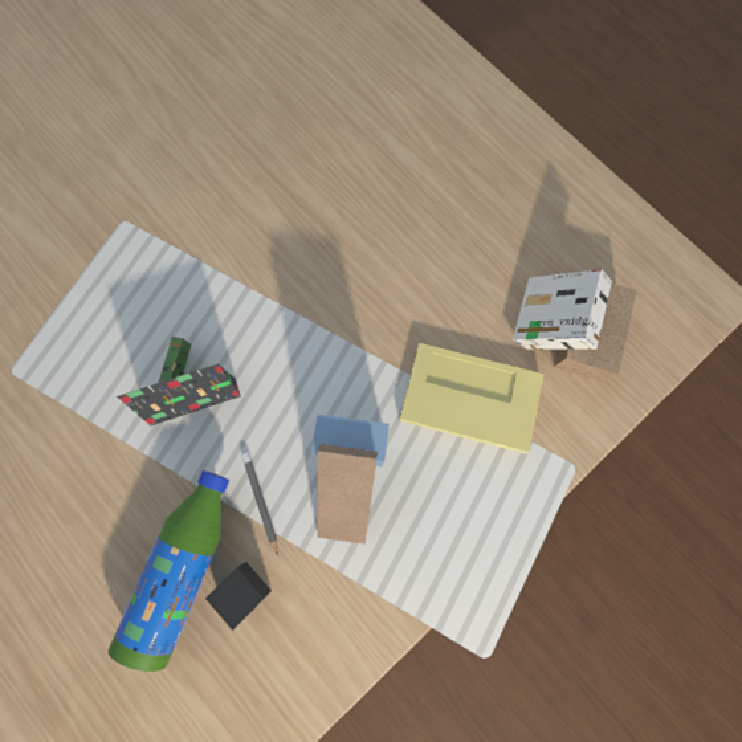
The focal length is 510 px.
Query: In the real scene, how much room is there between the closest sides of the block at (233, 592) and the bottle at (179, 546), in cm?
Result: 1.2 centimeters
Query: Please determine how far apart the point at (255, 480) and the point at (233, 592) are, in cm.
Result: 11.3 centimeters
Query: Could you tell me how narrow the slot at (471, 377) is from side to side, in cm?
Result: 3.6 centimeters
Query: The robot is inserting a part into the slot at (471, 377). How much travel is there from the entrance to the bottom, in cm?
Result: 0.6 centimeters
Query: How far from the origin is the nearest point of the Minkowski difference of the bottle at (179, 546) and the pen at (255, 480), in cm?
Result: 2.2 centimeters
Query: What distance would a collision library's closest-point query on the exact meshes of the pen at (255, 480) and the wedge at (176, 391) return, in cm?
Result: 6.4 centimeters
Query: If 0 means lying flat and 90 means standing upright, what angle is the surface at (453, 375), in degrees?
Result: 0°
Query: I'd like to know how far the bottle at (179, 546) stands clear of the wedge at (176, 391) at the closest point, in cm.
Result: 7.5 centimeters
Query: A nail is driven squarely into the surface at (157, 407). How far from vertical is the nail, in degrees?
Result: 73°
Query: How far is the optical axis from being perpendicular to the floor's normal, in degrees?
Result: 77°
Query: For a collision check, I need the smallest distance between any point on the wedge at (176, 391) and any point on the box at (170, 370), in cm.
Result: 0.7 centimeters
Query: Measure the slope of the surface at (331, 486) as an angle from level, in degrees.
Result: 56°
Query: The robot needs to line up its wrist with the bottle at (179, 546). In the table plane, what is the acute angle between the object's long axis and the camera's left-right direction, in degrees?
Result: 70°
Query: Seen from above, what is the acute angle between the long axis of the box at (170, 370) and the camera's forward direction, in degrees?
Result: 10°
